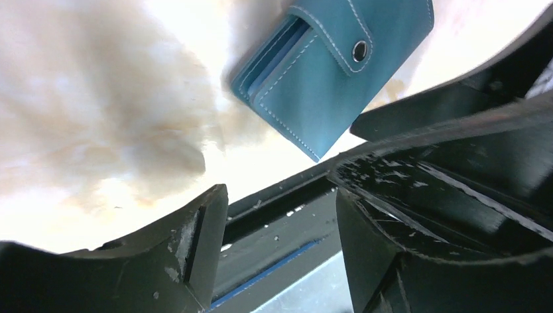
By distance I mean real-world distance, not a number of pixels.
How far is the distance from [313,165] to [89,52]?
0.497 ft

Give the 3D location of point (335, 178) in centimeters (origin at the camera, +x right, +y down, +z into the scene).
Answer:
(2.6, 1.0, 12.7)

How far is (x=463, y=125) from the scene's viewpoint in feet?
0.32

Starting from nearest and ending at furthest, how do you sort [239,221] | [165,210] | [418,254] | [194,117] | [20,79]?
[418,254], [20,79], [194,117], [165,210], [239,221]

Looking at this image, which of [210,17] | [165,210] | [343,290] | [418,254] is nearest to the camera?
[418,254]

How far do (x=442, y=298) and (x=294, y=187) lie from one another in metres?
0.17

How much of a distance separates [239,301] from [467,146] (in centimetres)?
22.4

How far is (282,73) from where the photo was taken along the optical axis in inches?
4.78

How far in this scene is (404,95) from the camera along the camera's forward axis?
22.9 cm

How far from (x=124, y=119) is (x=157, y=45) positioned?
0.03 meters

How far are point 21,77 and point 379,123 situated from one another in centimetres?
17.0

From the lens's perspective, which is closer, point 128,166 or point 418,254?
point 418,254

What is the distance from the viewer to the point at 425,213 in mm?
114

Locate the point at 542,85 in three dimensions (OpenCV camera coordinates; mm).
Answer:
(134, -36, 141)

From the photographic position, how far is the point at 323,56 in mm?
127

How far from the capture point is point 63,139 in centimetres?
10.4

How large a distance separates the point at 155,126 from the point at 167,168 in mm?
24

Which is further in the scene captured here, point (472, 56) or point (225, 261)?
point (472, 56)

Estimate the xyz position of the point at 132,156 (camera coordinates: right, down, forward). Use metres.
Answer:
(-0.062, 0.000, 0.124)

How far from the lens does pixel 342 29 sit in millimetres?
123

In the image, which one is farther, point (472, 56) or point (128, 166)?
point (472, 56)

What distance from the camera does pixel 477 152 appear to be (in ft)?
0.32

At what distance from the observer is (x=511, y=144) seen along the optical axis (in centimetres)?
9.3
